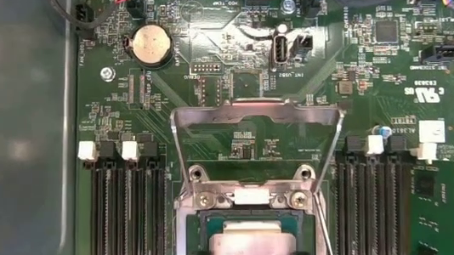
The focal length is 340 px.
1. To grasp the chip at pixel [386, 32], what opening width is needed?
~1 cm
